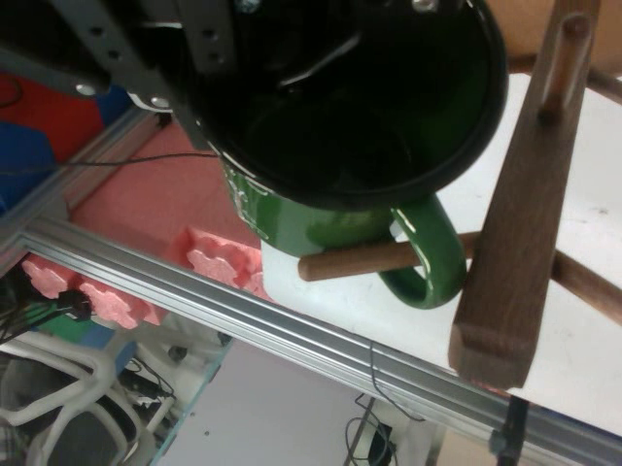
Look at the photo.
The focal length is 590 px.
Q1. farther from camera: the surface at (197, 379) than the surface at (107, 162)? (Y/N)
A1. Y

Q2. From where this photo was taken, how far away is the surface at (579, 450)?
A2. 0.80 m

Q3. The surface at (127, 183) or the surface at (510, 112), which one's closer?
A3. the surface at (510, 112)

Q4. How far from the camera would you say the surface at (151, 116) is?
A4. 1.42 m

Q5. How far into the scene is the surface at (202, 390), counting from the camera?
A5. 1.12 m

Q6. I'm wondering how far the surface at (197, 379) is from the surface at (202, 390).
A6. 1.49 m

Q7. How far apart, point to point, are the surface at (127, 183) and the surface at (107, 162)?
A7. 0.07 m

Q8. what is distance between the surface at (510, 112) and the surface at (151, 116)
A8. 1.11 m

